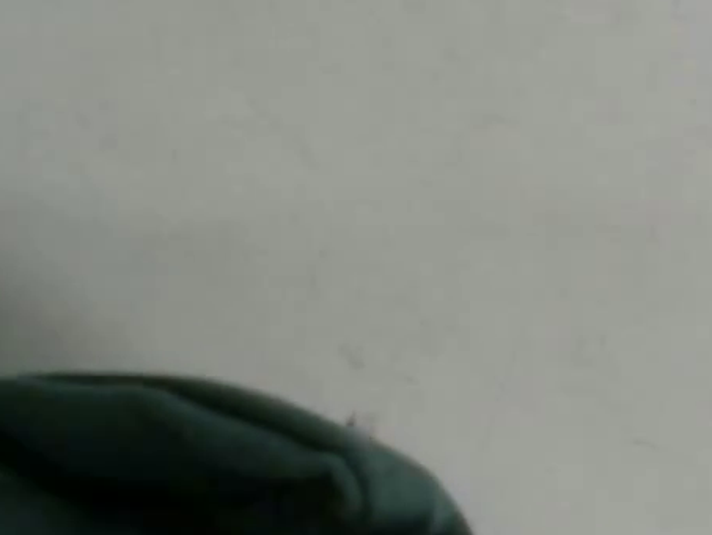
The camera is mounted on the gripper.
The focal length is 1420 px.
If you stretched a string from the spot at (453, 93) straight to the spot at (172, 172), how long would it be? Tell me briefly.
Estimated: 3.4 cm.

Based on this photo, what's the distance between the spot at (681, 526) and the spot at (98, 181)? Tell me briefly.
They're about 7.7 cm apart.

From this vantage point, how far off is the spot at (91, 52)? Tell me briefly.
Somewhere near 16.8 cm.

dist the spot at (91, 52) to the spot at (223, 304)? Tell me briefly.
Around 3.3 cm, point to point.

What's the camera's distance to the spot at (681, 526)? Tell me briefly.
It's roughly 16.0 cm from the lens.

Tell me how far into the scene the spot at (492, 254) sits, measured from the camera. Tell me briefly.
Maybe 16.6 cm.

